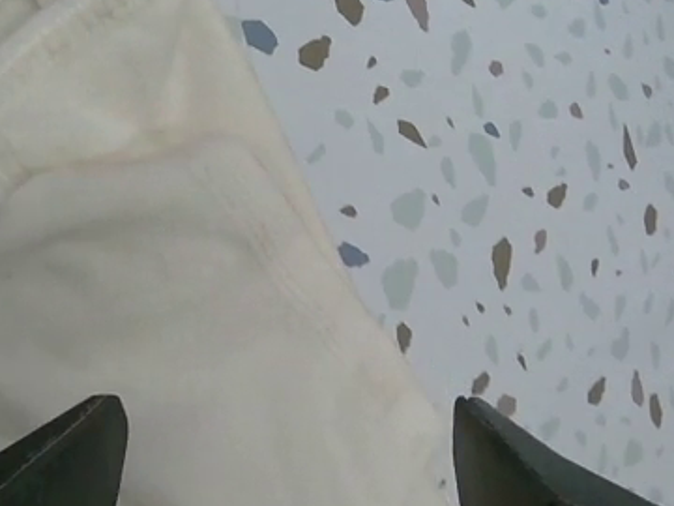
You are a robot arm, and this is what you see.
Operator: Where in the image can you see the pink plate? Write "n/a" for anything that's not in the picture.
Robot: n/a
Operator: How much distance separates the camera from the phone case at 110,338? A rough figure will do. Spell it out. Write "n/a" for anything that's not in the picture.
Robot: n/a
